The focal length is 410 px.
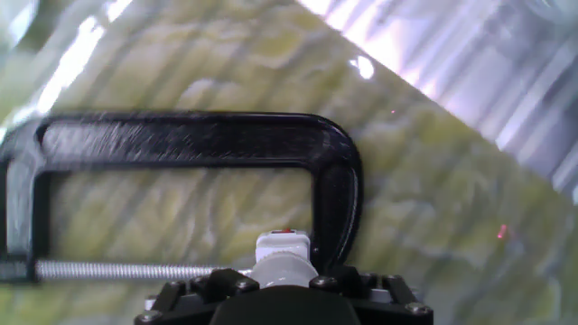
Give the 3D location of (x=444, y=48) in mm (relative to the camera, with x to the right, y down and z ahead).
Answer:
(127, -92, 341)

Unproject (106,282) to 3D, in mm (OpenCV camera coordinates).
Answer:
(-154, 103, 341)

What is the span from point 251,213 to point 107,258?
125mm

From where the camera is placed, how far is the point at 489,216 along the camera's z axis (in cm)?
33.8

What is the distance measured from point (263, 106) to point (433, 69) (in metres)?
0.145

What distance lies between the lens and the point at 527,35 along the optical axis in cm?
34.1

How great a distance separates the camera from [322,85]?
33.9 centimetres

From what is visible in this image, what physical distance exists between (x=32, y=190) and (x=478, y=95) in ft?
1.207

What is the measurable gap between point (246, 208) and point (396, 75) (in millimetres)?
168

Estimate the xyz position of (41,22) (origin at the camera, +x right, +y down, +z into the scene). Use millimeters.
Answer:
(-207, -114, 340)

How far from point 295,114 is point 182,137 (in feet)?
0.304

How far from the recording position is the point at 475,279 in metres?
0.338

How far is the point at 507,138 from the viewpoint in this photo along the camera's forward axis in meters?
0.340

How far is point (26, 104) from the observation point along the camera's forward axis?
341mm

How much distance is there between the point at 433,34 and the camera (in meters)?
0.341

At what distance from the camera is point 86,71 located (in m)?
0.340

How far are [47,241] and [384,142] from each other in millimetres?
290

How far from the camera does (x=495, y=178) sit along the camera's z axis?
33.8 centimetres
